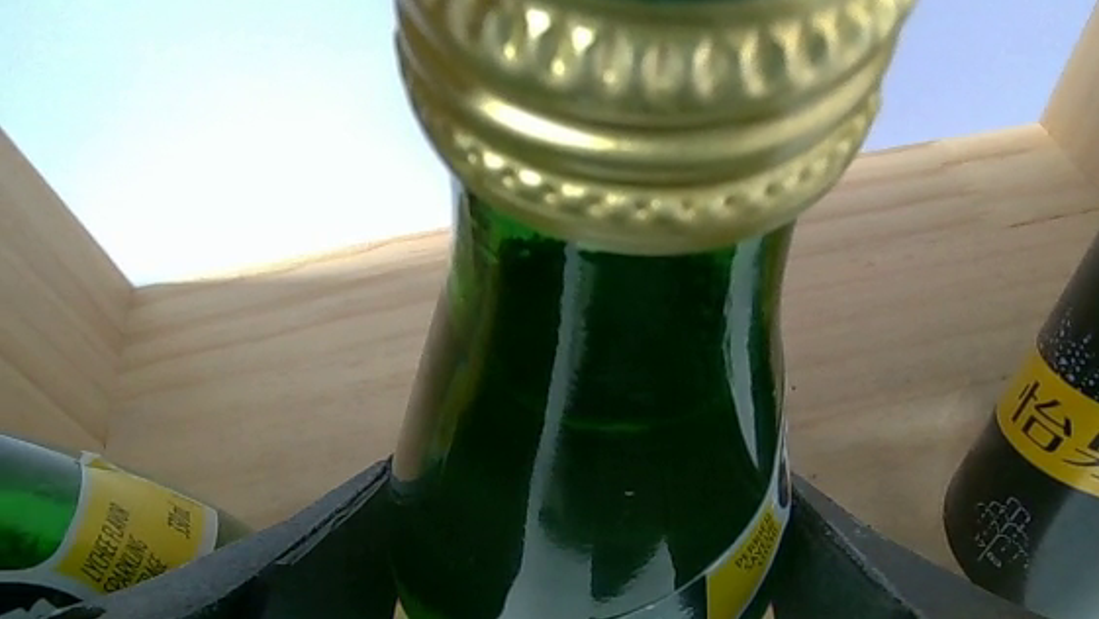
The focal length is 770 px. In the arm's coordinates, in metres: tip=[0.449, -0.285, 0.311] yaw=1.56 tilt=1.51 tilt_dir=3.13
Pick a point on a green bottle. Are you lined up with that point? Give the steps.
Green bottle: at (87, 529)
Where the gripper would land if lowered vertically: (597, 617)
Error right in the picture ≈ -0.068 m
Error up in the picture ≈ -0.028 m, ignoring height (the point only appears above the landing spot because of the viewpoint)
Picture right, in the arm's axes = (cos(yaw), sin(yaw)) = (cos(1.56), sin(1.56)) = (0.011, 1.000)
Picture up, in the arm's axes = (-sin(yaw), cos(yaw)) = (-1.000, 0.011)
Move = error right × picture right + error up × picture up = -0.068 × (0.011, 1.000) + (-0.028) × (-1.000, 0.011) = (0.027, -0.068) m
Target = tip + move = (0.449, -0.285) + (0.027, -0.068) = (0.476, -0.353) m
Distance to move = √(0.027² + (-0.068)²) = 0.073 m
Lined up (within 0.02 m)? 0.073 ≥ 0.02, so no
